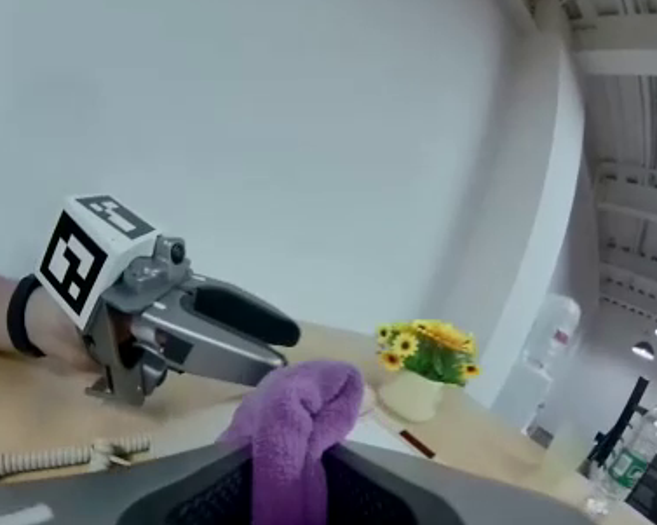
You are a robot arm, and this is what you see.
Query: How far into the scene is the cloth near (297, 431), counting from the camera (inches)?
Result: 3
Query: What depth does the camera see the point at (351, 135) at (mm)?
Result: 758
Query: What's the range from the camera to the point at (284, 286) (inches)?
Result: 29
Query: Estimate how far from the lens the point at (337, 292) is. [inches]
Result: 33
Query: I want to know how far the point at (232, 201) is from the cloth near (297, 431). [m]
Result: 0.63
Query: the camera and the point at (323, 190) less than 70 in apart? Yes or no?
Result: Yes.
